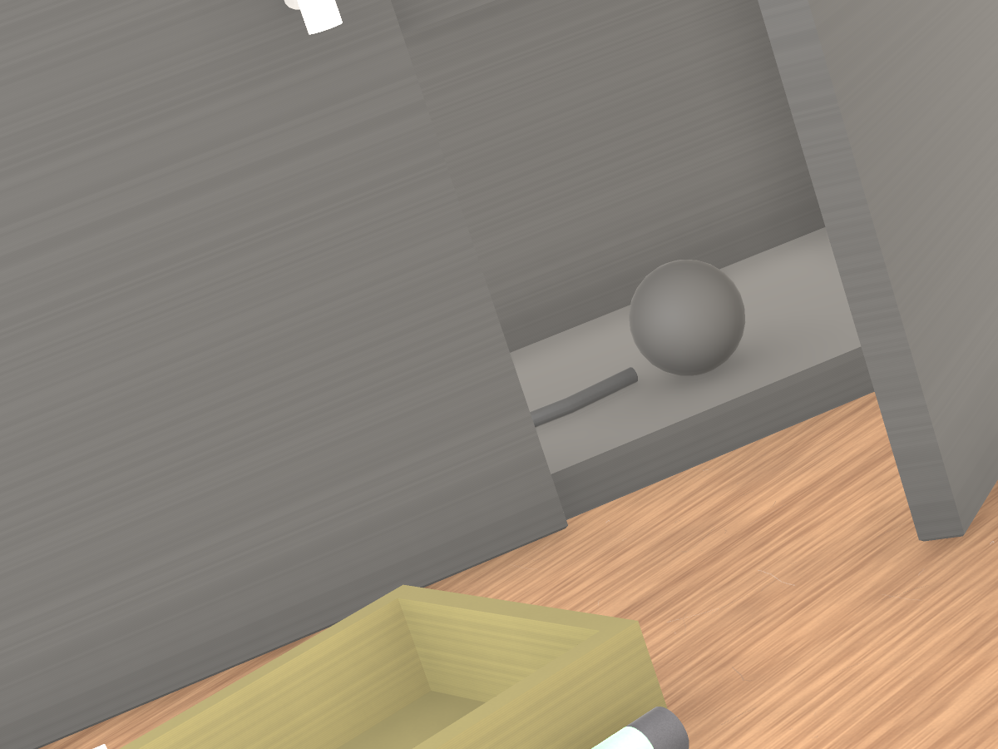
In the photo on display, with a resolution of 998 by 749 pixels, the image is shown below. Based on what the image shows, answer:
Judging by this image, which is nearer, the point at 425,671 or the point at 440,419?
the point at 425,671

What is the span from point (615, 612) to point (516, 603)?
0.073 metres

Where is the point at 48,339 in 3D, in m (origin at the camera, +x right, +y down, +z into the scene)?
(-0.142, -0.011, 0.752)

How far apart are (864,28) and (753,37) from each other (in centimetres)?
33.2

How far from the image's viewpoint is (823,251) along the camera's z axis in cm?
99.5

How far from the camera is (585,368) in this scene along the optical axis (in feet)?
3.089

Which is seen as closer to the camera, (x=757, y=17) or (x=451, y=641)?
(x=451, y=641)

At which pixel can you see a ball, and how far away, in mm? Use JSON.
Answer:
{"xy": [687, 317], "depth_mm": 856}

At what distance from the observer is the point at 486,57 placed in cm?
98.2

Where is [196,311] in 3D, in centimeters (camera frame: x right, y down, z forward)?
(-9.7, -2.0, 76.4)

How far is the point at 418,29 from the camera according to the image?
972mm

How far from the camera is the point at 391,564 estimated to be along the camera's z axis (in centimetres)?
79.6

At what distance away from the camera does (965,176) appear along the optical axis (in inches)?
29.16

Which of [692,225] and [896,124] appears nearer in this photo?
[896,124]

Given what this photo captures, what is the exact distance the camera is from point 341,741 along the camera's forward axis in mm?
689

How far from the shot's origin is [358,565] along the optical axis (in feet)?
2.601

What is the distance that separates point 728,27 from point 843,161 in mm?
358

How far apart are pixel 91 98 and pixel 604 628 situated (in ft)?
0.818
